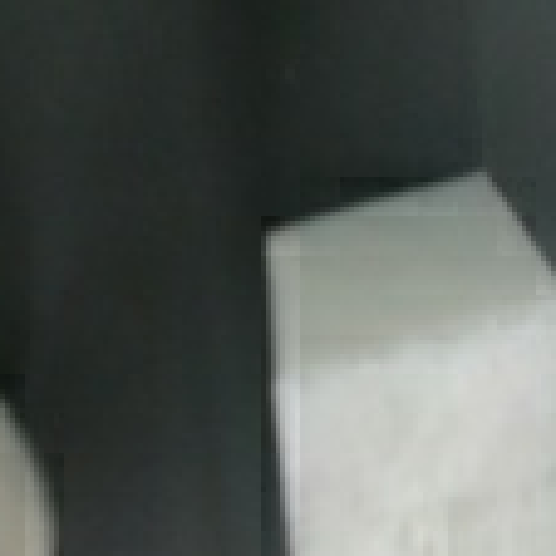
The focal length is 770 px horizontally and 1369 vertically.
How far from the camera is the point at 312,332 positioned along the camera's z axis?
0.270 feet

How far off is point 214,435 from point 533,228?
4.7 cm

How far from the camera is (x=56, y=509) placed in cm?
11.0

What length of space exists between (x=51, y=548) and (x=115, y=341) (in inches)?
0.80

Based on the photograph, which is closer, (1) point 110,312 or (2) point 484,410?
(2) point 484,410

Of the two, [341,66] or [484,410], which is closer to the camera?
[484,410]

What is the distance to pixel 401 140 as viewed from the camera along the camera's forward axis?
4.03 inches

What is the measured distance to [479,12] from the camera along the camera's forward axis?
3.91 inches

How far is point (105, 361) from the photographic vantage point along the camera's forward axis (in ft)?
0.350

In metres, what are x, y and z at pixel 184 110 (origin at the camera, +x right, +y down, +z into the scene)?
(-0.012, -0.012, 0.100)

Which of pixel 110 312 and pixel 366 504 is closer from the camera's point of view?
pixel 366 504

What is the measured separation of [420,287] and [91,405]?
0.159 ft

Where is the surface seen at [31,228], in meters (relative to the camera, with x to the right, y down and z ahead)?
(-0.032, -0.004, 0.102)

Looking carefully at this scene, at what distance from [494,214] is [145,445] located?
0.051 m

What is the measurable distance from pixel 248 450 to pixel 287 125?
0.089 ft

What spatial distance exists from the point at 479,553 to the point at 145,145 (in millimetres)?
51

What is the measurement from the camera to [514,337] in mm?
75

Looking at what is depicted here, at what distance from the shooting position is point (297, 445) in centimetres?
7.7

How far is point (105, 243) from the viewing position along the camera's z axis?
0.339 feet

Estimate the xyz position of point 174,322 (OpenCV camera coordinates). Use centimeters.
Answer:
(-1.4, 0.3, 10.6)

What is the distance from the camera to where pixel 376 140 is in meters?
0.102
